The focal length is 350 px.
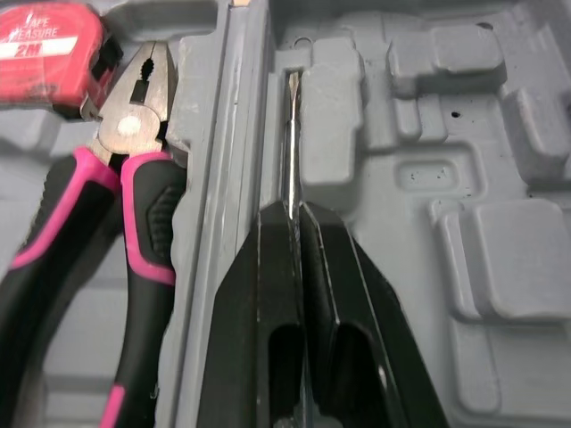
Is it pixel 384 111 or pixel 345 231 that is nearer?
pixel 345 231

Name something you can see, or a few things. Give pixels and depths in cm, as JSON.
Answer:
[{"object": "screwdriver shaft", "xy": [291, 135], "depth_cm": 11.4}]

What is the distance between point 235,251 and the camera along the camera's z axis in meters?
0.093

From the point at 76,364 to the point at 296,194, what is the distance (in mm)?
82

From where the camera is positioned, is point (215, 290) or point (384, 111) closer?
point (215, 290)

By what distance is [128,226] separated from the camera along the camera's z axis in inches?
3.97

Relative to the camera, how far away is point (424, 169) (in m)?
0.114

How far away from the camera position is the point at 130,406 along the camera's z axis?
0.082 meters

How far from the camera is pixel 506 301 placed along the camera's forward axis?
0.077m

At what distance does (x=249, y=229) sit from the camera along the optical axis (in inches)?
3.73

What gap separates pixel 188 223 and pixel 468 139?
0.094m

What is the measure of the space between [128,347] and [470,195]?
10.8 centimetres

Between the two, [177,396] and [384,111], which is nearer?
[177,396]

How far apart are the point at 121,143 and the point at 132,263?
4.4cm

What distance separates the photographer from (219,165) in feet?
0.346

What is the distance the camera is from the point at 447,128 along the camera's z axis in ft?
0.382

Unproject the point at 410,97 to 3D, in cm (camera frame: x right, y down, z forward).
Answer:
(4.3, -4.0, 11.8)

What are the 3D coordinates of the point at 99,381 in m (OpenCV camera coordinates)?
(-0.053, 0.048, 0.097)
